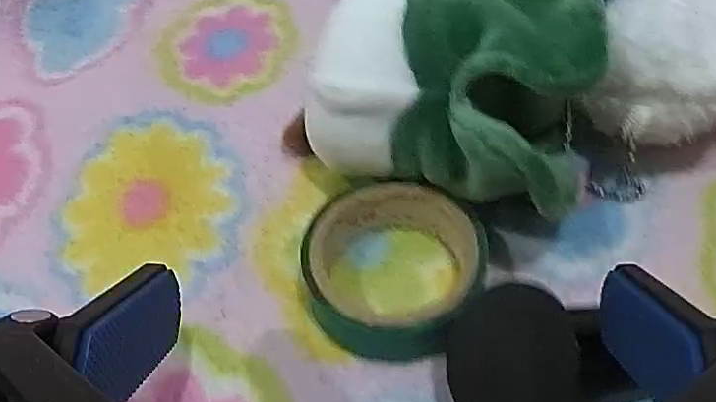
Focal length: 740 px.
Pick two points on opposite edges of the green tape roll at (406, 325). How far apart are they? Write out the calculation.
True span ≈ 4.8 cm
Edges: (338, 344), (436, 190)
Apparent span = √((436 - 338)² + (344 - 190)²) = 183 px
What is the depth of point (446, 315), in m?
0.168
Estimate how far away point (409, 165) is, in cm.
18.8
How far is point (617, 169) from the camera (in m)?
0.218
